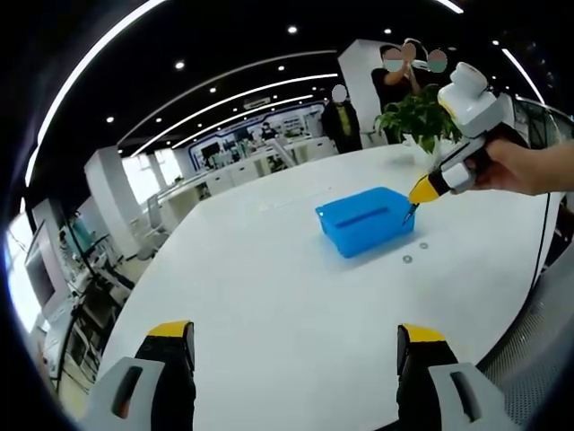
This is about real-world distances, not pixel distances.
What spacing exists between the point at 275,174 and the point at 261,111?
15.815 feet

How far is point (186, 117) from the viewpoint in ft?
11.507

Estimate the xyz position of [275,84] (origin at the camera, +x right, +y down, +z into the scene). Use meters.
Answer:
(-0.529, -3.637, 3.564)

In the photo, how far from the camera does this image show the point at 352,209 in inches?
15.29

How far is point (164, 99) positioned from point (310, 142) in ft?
9.733

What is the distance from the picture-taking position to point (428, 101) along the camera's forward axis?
0.434 meters

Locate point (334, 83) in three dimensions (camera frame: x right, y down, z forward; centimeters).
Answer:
(105.9, -424.1, 402.2)

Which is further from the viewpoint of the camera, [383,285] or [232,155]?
[232,155]

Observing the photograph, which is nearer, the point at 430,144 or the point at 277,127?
the point at 430,144

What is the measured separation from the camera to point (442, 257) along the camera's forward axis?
234mm

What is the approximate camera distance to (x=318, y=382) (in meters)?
0.151

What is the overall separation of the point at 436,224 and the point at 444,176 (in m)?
0.189

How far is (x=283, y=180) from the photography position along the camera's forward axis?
85.1cm

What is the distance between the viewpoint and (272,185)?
850 millimetres

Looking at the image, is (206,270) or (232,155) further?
(232,155)

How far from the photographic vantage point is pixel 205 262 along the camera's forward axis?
422 millimetres

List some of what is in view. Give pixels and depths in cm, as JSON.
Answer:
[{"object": "white table", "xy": [270, 297], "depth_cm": 27.8}]

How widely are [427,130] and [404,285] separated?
60.1cm
